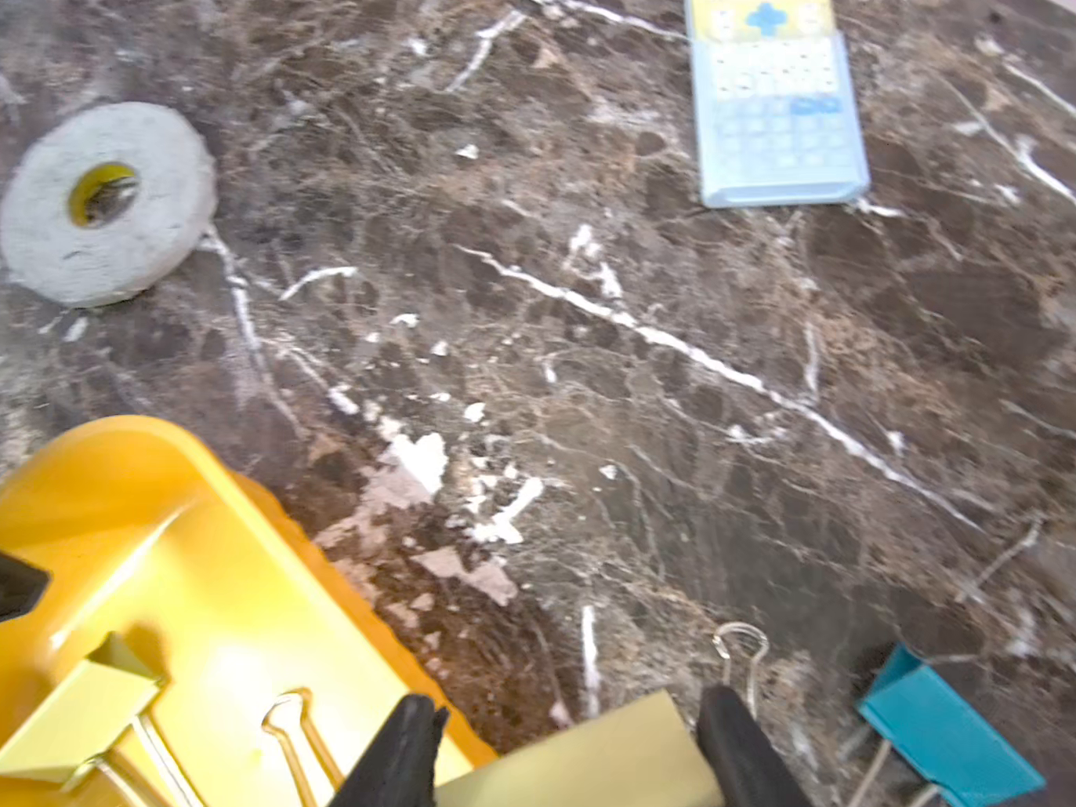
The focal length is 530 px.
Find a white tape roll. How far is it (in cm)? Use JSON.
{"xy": [124, 157], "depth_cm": 30.4}
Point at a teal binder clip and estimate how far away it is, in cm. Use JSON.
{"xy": [976, 771], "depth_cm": 19.5}
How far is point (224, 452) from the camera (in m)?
0.264
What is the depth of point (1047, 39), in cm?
29.5
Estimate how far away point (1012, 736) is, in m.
0.210
